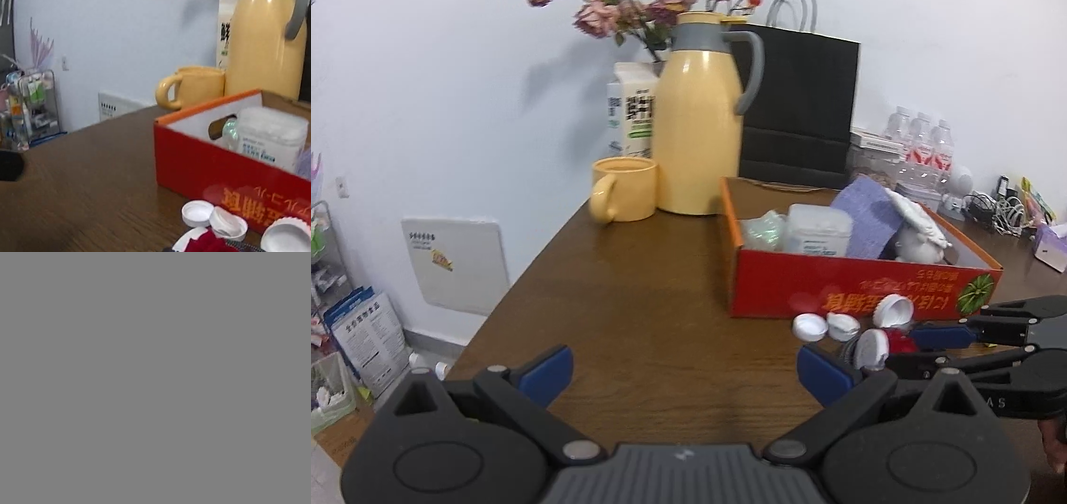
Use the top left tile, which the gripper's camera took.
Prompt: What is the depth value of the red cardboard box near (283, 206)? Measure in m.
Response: Around 0.193 m.

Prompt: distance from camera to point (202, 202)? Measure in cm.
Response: Around 25.2 cm.

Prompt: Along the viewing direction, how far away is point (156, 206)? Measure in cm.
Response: Around 26.9 cm.

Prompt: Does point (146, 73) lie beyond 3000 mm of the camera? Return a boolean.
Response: False

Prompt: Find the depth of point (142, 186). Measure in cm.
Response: Around 30.5 cm.

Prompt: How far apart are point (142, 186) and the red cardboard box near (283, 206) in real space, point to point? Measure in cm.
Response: Around 15.8 cm.

